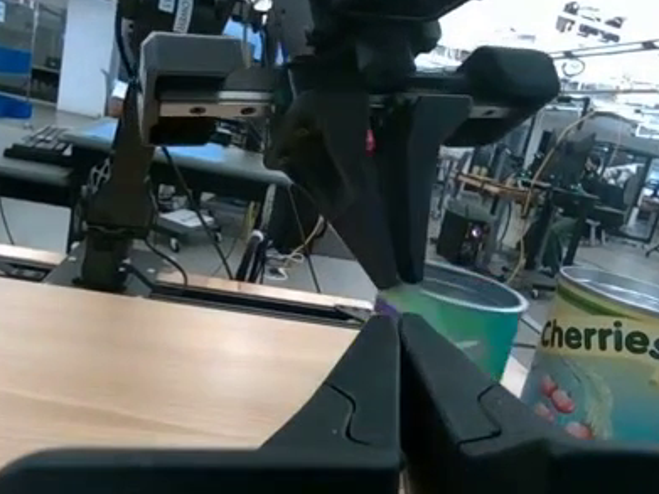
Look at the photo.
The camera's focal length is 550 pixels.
Prompt: pixel column 565, row 329 further than 50 centimeters from cam
Response: no

Prompt: pixel column 477, row 358 further than 40 centimeters from cam
Response: no

Prompt: pixel column 401, row 149 further than 50 centimeters from cam
Response: no

